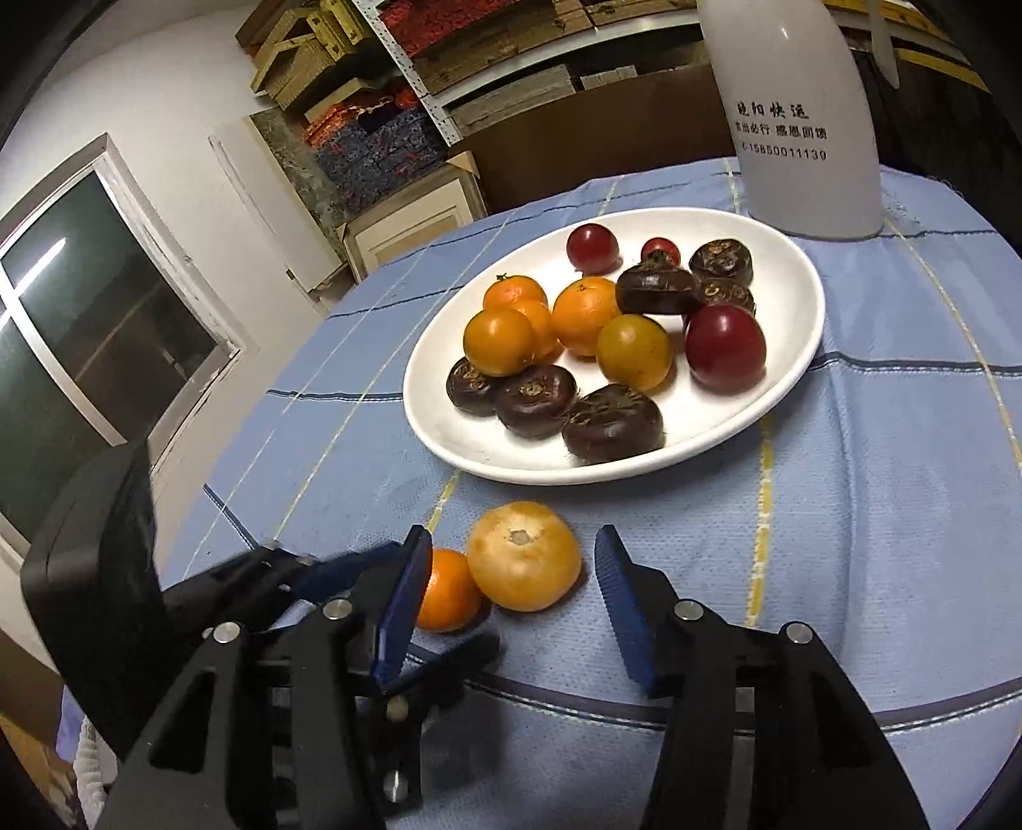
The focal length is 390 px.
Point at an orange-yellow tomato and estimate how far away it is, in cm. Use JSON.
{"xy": [523, 554], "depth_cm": 13.3}
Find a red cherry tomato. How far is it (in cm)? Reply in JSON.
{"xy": [725, 344], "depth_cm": 14.4}
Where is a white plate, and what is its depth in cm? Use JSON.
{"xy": [701, 419], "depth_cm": 16.0}
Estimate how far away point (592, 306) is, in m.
0.194
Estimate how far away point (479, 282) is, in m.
0.304
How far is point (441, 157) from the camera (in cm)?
108.1
